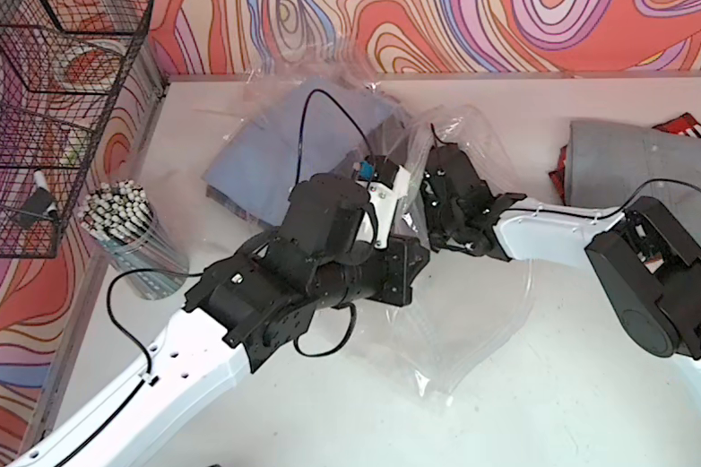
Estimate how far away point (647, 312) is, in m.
0.59
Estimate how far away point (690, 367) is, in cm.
61.2
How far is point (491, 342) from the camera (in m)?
0.83
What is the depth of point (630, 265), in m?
0.61
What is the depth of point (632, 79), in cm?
126.0
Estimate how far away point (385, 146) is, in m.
0.98
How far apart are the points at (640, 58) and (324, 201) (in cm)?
88.1
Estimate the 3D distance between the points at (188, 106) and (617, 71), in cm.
81.9
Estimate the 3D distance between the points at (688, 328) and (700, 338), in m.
0.03
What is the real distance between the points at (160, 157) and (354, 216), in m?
0.70
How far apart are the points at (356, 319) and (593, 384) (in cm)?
38.0
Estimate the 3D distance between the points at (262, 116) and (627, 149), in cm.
57.9
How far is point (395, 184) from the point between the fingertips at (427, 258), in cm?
11.5
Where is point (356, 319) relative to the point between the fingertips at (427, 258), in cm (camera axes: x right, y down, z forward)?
-6.9, 4.5, -9.0
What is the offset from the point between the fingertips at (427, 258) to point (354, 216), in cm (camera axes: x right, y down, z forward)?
-6.0, -6.9, -17.9
